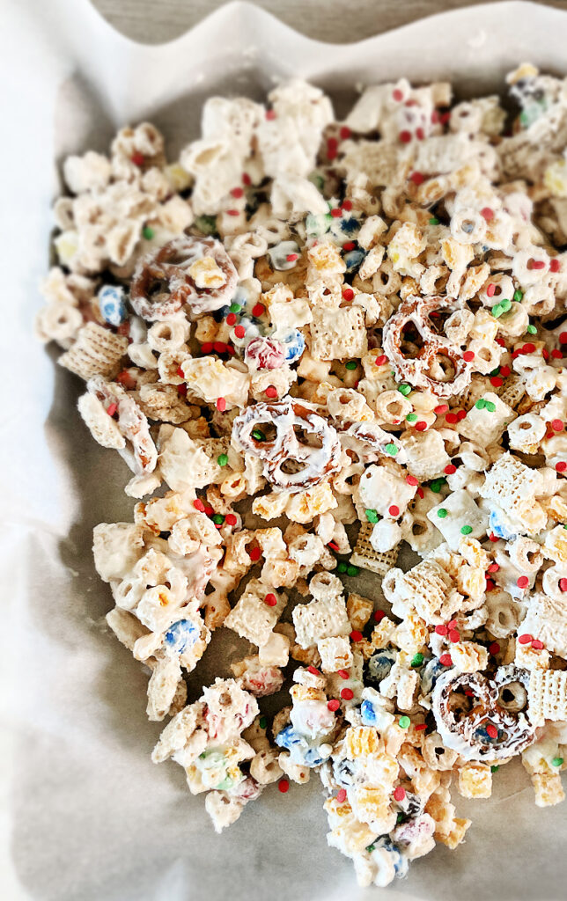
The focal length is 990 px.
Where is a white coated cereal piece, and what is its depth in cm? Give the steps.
Location: (256, 612)
Edges: (243, 637), (268, 589)
Span in the image = √((268 - 243)² + (637 - 589)²) = 54 px
True span ≈ 2.1 cm
Distance = focal length · true span / span in the image = 990 · 2.1 / 54 = 38.5 cm
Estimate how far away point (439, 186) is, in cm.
41.0
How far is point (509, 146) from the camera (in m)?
0.43
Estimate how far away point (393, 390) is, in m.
0.40
